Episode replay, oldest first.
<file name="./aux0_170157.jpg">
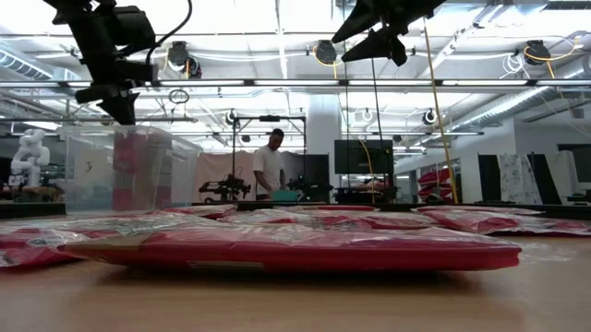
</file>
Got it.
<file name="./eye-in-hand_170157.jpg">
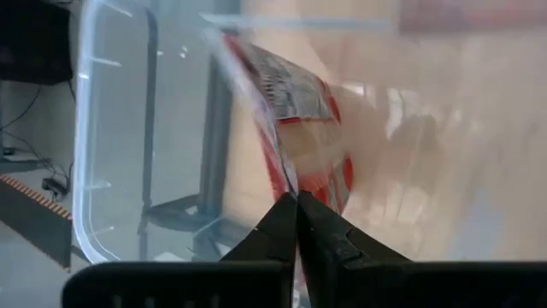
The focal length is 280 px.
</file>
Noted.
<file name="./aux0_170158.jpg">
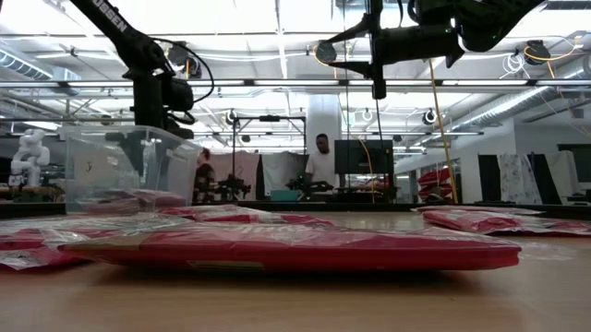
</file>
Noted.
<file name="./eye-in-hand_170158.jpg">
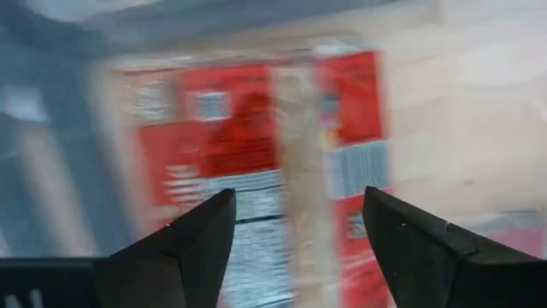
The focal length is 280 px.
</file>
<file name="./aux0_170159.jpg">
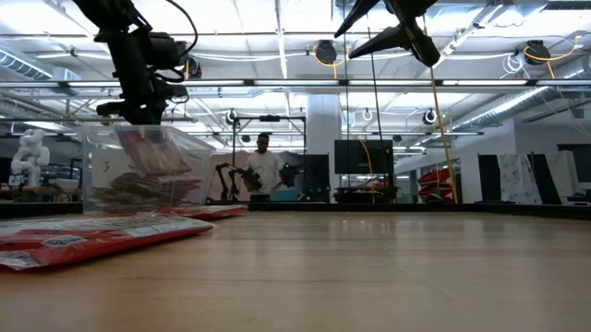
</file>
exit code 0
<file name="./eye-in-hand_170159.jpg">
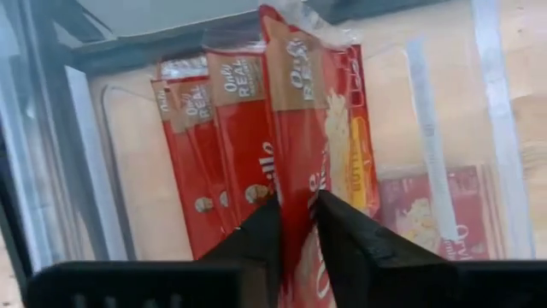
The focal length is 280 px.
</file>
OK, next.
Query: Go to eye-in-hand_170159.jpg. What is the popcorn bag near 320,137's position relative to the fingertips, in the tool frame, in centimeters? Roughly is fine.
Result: 1 right; 3 up; 0 forward
